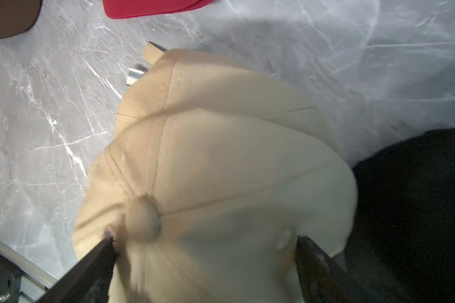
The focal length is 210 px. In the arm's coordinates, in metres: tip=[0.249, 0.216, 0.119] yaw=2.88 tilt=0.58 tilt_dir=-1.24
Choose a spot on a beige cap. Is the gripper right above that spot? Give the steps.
Beige cap: pixel (221, 174)
Where the gripper would land: (245, 190)
Error right in the image ≈ 0.008 m, ignoring height (the point only appears left of the landing spot because of the viewpoint)
Error up in the image ≈ 0.033 m
Image right, in the arm's axes = (cos(yaw), sin(yaw)) = (cos(2.88), sin(2.88)) = (-0.966, 0.259)
Image up, in the arm's axes = (-sin(yaw), cos(yaw)) = (-0.259, -0.966)
Move = error right * image right + error up * image up = 0.008 * (-0.966, 0.259) + 0.033 * (-0.259, -0.966) = (-0.016, -0.030) m
Target = tip + move = (0.249, 0.216) + (-0.016, -0.030) = (0.233, 0.186) m
Distance to move = sqrt((-0.016)^2 + (-0.030)^2) = 0.034 m
Lined up (within 0.02 m)? 0.034 >= 0.02, so no
